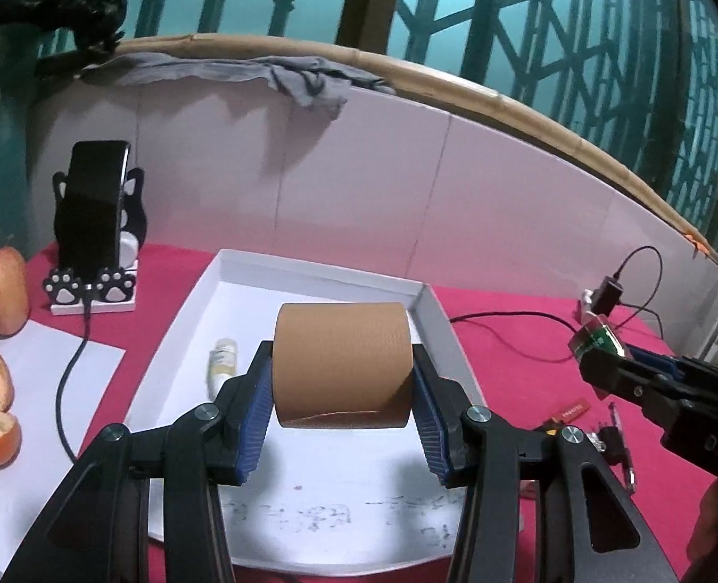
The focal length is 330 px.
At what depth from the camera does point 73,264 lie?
0.23 meters

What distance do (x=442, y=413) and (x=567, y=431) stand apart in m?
0.04

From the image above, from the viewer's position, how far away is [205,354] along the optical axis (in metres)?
0.27

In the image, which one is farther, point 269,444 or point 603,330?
point 269,444

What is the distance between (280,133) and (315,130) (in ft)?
0.14

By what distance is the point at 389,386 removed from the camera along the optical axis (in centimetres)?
10.8

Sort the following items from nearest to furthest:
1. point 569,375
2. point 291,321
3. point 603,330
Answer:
point 291,321 → point 603,330 → point 569,375

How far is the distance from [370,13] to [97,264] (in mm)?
488

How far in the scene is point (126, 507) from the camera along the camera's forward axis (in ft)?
0.16

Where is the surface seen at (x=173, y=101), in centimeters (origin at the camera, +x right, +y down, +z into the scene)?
(-21.7, -22.3, 29.4)

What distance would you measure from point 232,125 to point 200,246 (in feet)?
0.54

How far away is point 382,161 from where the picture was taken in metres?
0.39

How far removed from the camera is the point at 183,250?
0.39m

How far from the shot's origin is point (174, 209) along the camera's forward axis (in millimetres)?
366

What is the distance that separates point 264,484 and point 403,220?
1.168 ft

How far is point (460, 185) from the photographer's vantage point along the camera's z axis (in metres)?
0.42

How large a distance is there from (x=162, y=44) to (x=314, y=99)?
0.22 meters

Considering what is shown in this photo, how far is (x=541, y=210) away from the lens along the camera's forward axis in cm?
46.4

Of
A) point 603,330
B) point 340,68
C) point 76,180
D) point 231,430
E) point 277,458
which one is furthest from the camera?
point 340,68

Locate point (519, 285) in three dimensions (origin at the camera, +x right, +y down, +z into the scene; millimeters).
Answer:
(285, -7, 536)

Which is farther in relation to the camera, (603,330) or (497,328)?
(497,328)

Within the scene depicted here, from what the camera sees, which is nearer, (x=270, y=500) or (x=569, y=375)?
(x=270, y=500)

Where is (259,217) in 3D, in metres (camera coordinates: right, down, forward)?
(-0.126, -0.093, 0.397)
